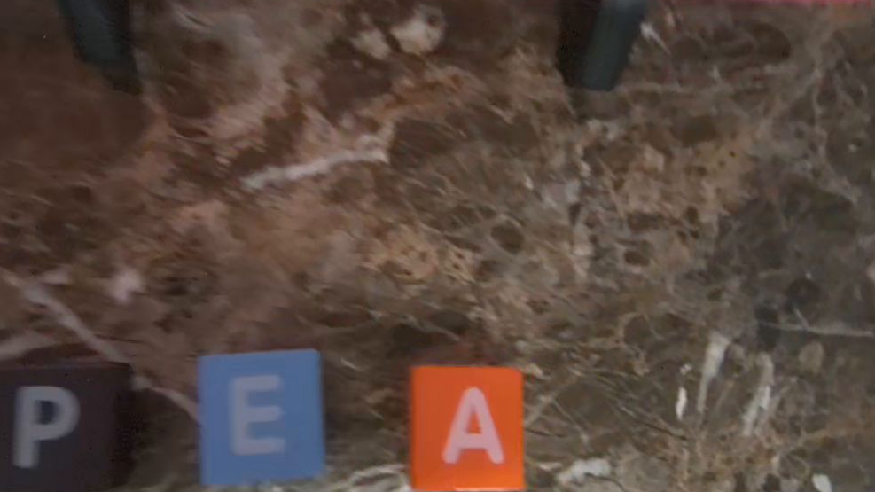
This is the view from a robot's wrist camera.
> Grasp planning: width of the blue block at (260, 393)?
Best guess: 1.2 inches.
